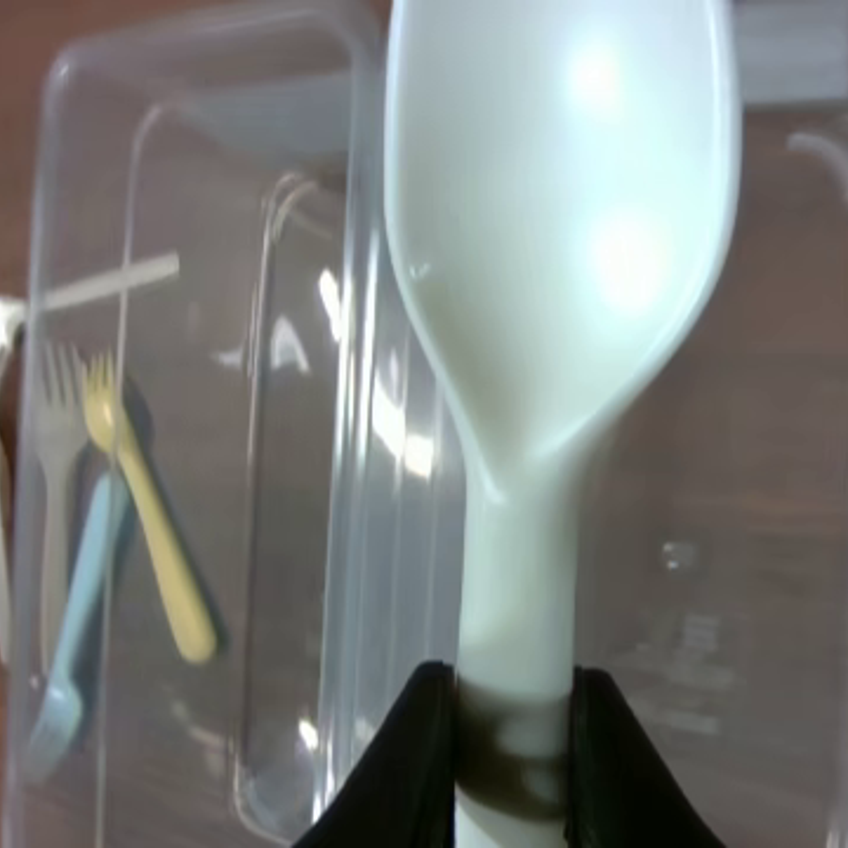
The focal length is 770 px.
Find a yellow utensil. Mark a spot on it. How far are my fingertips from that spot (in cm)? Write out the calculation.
Where the fingertips would meet: at (512, 701), depth ≈ 9.5 cm
Yellow utensil: at (109, 427), depth ≈ 37.4 cm
Ahead = object depth - fingertip depth = 37.4 - 9.5 = 27.9 cm
Right of the fingertips ≈ -19.9 cm
Down from the fingertips ≈ -3.2 cm
Distance = √(ahead² + right² + down²) = √(27.9² + (-19.9)² + (-3.2)²) = 34.4 cm
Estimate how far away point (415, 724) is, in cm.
7.5
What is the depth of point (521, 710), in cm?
9.1
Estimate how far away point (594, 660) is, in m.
0.273
